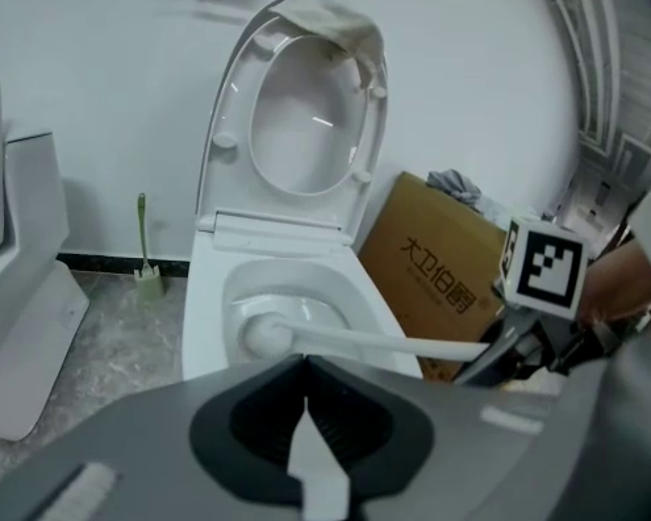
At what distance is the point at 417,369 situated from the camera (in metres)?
0.29

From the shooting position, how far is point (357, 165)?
43.2 cm

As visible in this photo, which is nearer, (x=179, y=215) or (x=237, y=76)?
(x=237, y=76)

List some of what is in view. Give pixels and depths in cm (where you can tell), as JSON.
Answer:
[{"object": "slim green brush", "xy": [144, 269], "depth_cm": 56.5}, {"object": "dark skirting strip", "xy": [105, 263]}, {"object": "plain white wall", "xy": [87, 80]}]

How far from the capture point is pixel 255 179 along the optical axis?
1.169 feet

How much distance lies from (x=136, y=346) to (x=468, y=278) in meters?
1.08

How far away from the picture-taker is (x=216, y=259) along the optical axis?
1.048 feet

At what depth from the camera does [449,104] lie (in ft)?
2.15

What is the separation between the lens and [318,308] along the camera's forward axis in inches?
19.37

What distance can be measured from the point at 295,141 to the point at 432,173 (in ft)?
1.76

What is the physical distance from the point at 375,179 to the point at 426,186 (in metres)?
0.20

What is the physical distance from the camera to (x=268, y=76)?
299 mm

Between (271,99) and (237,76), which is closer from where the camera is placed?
(237,76)

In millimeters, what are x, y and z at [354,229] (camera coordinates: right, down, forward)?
(76, -80, 513)

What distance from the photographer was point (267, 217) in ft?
1.35

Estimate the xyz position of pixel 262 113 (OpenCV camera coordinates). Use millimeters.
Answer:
(-122, -303, 337)

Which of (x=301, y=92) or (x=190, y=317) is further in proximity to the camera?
(x=301, y=92)

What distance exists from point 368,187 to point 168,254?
778 millimetres
